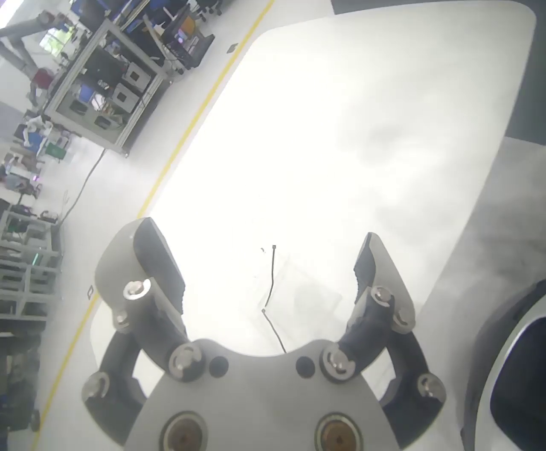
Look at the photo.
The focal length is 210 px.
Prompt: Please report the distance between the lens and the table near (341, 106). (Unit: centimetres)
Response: About 34 cm from the camera.

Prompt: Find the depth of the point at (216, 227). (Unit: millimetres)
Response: Approximately 408 mm.

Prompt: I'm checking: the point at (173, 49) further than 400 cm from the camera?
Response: no

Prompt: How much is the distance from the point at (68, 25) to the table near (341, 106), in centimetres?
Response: I'd say 373 cm.

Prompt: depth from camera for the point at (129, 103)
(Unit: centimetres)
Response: 251 cm or so.

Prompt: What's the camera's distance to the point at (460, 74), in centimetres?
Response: I'd estimate 25 cm.

